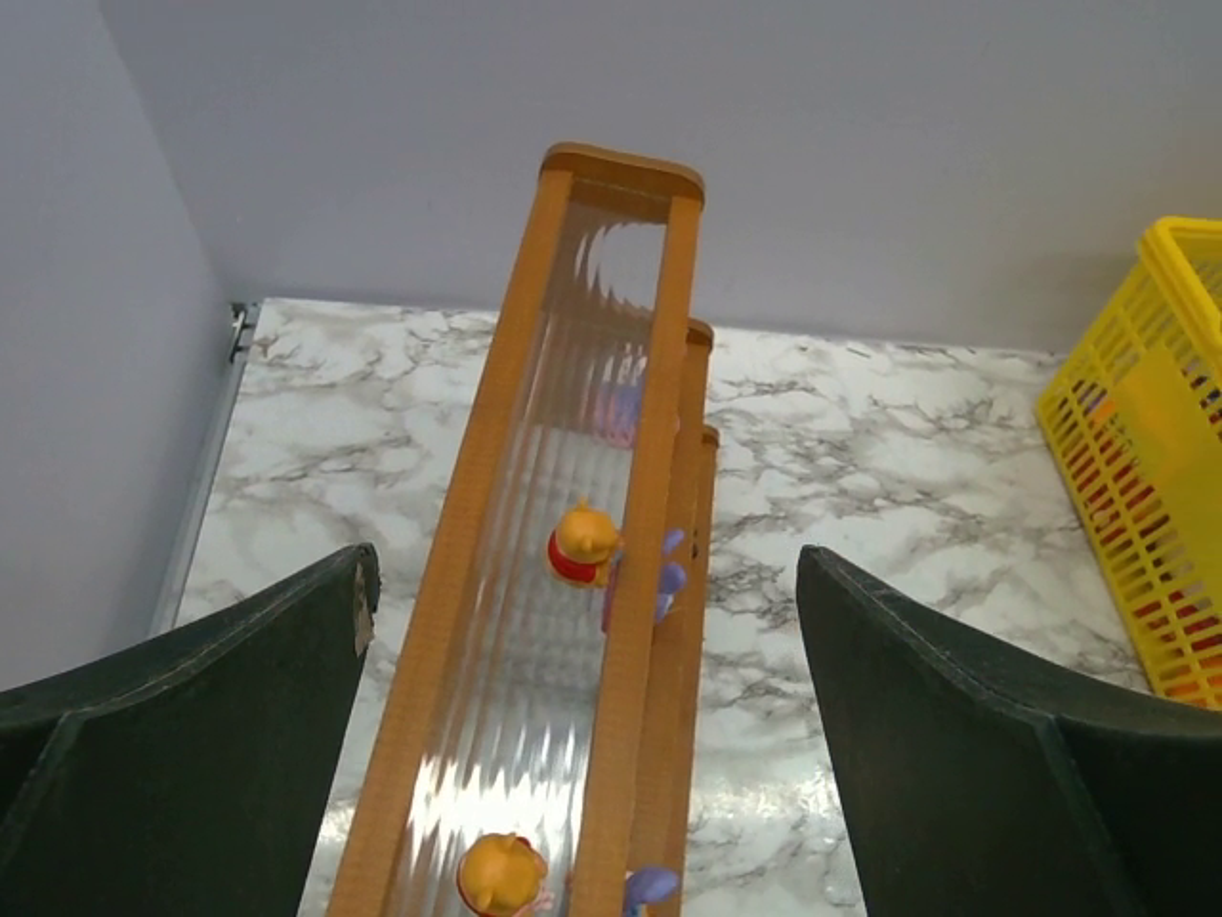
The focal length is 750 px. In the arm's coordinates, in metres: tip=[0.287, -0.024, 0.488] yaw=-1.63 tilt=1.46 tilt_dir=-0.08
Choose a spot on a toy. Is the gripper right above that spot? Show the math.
Toy: pixel (503, 874)
Spot straight below the gripper: (530, 765)
Gap right in the picture ~ -0.008 m
Gap up in the picture ~ -0.044 m
Picture right, in the arm's axes = (cos(yaw), sin(yaw)) = (cos(-1.63), sin(-1.63)) = (-0.059, -0.998)
Picture up, in the arm's axes = (-sin(yaw), cos(yaw)) = (0.998, -0.059)
Move = gap right * picture right + gap up * picture up = -0.008 * (-0.059, -0.998) + (-0.044) * (0.998, -0.059) = (-0.043, 0.011) m
Goal = tip + move = (0.287, -0.024) + (-0.043, 0.011) = (0.244, -0.013) m
Length of the move = sqrt((-0.043)**2 + 0.011**2) = 0.044 m
Lined up (within 0.02 m)? 0.044 >= 0.02, so no
